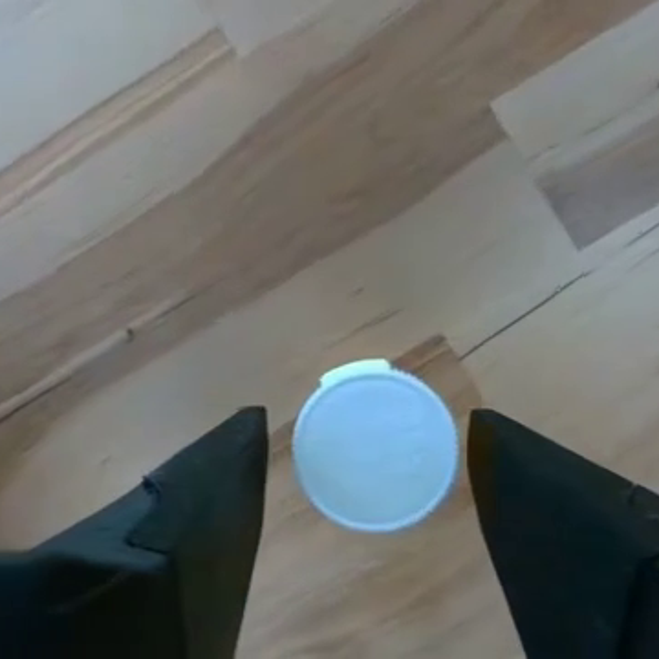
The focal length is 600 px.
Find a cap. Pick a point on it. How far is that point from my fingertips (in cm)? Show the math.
Where the fingertips would meet: pixel (379, 438), depth ≈ 11.0 cm
Cap: pixel (376, 438), depth ≈ 10.3 cm
Ahead = object depth - fingertip depth = 10.3 - 11.0 = -0.7 cm
Right of the fingertips ≈ -0.1 cm
Down from the fingertips ≈ -0.1 cm
Distance = sqrt(ahead^2 + right^2 + down^2) = sqrt((-0.7)^2 + (-0.1)^2 + (-0.1)^2) = 0.7 cm
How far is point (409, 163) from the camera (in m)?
0.16
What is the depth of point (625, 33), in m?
0.16
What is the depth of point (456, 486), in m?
0.16
